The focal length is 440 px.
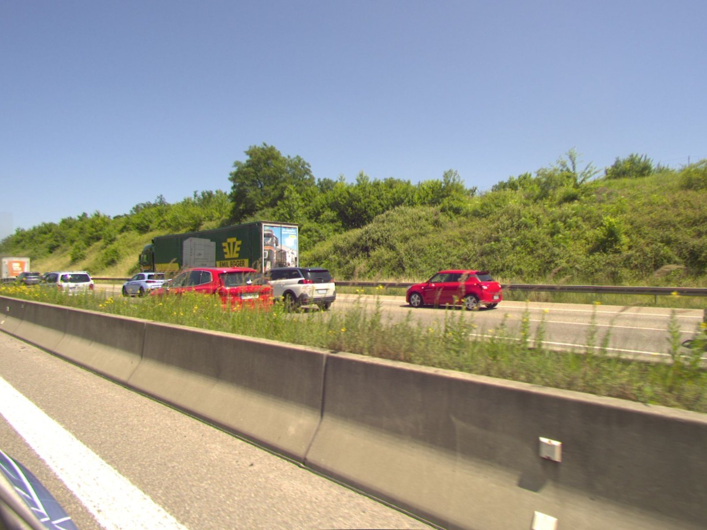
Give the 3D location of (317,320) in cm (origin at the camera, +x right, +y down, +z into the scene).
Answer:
(-119, 179, 1471)

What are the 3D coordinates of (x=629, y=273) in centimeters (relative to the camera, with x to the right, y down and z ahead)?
(1341, 38, 2078)

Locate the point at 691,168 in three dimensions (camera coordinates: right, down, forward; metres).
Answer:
(21.19, -5.90, 26.63)

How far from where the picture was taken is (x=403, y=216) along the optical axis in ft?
121

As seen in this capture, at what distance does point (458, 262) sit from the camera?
1094 inches

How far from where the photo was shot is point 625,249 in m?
21.8

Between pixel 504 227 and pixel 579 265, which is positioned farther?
pixel 504 227

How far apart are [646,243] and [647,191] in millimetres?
8385

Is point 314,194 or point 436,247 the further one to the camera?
point 314,194

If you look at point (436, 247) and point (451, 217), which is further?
point (451, 217)

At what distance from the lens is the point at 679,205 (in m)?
22.8

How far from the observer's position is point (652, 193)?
26936 millimetres

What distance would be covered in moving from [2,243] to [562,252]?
2756 cm

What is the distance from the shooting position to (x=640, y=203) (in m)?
25.5

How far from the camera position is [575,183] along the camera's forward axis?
1154 inches

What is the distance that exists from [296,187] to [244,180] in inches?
331

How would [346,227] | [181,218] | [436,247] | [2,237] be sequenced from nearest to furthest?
1. [2,237]
2. [436,247]
3. [346,227]
4. [181,218]

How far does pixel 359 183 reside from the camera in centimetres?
4412

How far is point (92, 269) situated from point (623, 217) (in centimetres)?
8210

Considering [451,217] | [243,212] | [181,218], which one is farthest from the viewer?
[181,218]

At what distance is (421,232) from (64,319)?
27699 millimetres

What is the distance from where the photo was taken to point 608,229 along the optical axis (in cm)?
2249

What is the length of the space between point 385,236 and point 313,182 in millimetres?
23653
